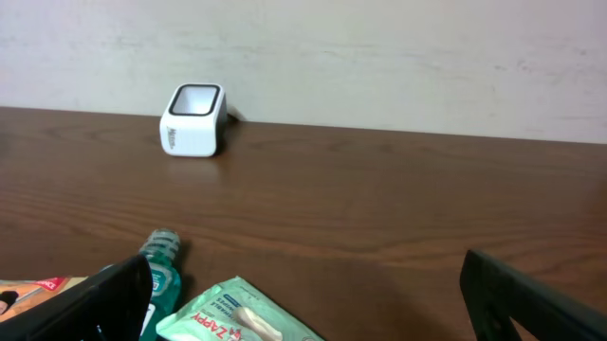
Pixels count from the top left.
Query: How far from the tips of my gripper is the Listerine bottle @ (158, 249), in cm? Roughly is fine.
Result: It measures 23 centimetres.
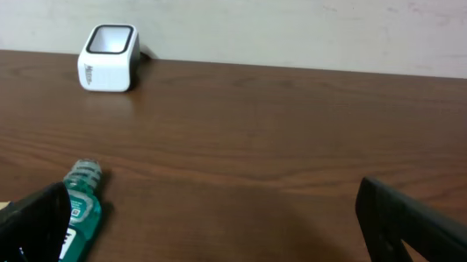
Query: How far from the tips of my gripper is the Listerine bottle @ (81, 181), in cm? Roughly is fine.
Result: It measures 23 centimetres.
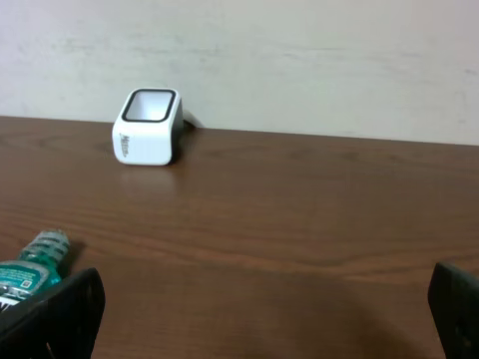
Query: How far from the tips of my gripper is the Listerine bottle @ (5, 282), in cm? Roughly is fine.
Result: It measures 25 centimetres.
